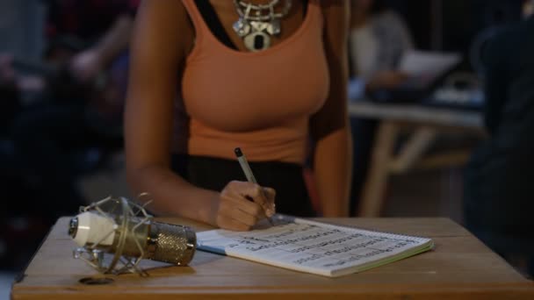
1. What's the z-distance of the open notebook page from the camera?
about 6.1 ft
2. Roughly how far is the condenser microphone @ column 127, row 237 from the pencil @ column 249, row 175 in the actual scene?
about 1.0 ft
3. Where along the depth axis is the pencil @ column 249, row 175, counting from the camera?
about 6.5 ft
4. How far is the spot at column 188, row 67 from me, looking through this camera?
about 7.4 ft
5. Quick sanity check: the condenser microphone more than 10 ft out from the camera? Return a boolean.
false
6. what is distance between the spot at column 335, row 95 and the open notebook page @ column 313, row 246
about 2.1 ft
7. Check whether the distance from the camera to the spot at column 187, row 74 exceeds 4 ft. Return a boolean.
true
8. Could you tell me how far apart the spot at column 188, row 67 and the spot at column 299, row 148 really are?
about 0.8 ft
